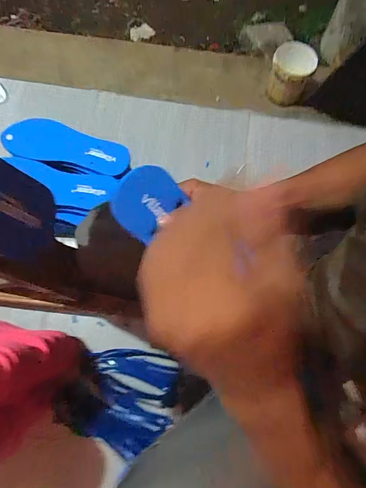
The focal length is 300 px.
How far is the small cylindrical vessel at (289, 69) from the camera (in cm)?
91.7
